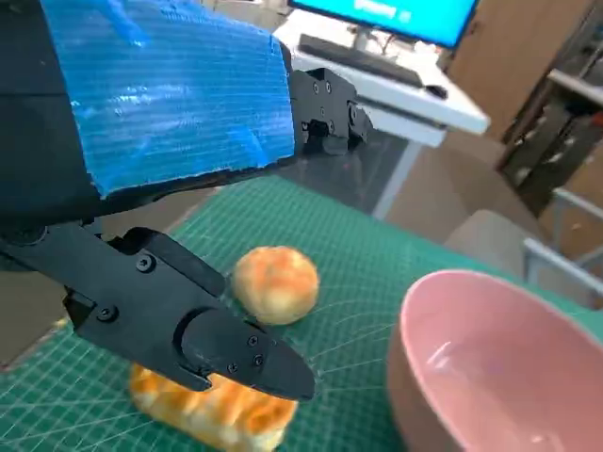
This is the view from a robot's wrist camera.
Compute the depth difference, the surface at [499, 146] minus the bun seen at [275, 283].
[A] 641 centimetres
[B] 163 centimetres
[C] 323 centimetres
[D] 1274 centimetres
[C]

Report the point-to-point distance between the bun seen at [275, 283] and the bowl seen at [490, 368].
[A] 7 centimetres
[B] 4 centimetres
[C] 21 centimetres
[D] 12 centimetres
[C]

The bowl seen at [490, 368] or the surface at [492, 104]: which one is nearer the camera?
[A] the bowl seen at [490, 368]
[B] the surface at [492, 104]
[A]

